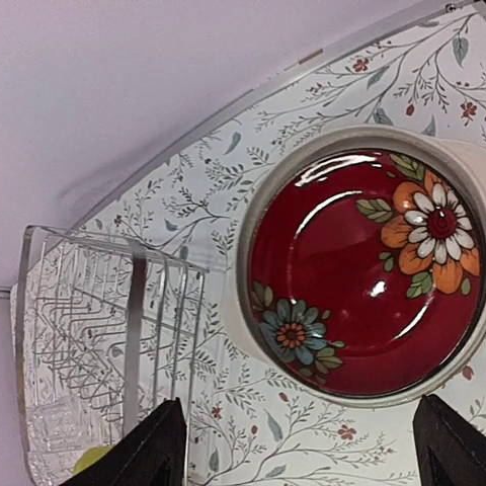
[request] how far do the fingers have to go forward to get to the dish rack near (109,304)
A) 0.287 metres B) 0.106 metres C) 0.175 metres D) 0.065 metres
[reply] A
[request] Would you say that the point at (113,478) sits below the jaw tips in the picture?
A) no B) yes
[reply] B
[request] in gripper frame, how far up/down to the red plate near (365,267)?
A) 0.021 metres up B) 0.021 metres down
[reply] B
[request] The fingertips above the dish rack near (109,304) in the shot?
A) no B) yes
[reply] A
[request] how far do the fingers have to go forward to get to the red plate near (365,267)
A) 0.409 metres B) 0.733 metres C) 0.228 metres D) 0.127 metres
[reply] D
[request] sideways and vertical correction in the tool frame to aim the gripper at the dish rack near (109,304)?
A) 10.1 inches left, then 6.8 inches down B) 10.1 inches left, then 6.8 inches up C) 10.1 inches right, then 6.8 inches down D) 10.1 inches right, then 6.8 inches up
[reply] A
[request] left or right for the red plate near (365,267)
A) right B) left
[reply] A
